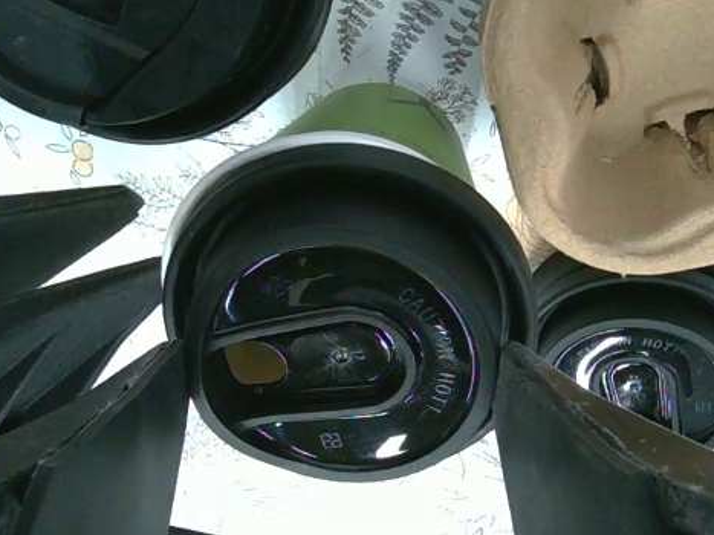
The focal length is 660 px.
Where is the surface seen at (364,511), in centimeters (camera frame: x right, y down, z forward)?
(0.4, 13.3, 35.9)

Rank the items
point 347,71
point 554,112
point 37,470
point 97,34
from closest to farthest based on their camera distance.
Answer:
point 37,470
point 97,34
point 554,112
point 347,71

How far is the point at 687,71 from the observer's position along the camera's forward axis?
0.673 feet

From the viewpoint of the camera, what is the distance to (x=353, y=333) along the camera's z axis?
0.142m

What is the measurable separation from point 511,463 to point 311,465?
51mm

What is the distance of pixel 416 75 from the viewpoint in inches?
9.55

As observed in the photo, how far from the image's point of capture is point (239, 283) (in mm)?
138

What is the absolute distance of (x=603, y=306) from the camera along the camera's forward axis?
23.3cm

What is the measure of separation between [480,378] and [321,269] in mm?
41

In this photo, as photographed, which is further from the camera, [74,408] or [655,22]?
[655,22]

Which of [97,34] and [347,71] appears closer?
[97,34]

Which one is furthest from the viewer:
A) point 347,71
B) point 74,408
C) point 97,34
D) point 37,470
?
point 347,71

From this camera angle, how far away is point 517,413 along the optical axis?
122mm

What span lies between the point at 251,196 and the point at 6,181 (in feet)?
0.655

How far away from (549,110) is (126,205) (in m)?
0.128

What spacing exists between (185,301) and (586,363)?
153 millimetres

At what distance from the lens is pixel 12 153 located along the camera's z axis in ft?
0.925

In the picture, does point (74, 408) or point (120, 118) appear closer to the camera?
point (74, 408)

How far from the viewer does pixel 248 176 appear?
0.141 metres

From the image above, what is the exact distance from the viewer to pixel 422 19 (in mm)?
232

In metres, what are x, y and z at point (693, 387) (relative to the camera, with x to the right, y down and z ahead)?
(0.117, 0.042, 0.232)

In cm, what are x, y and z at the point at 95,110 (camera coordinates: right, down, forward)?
(-5.2, -3.1, 13.1)
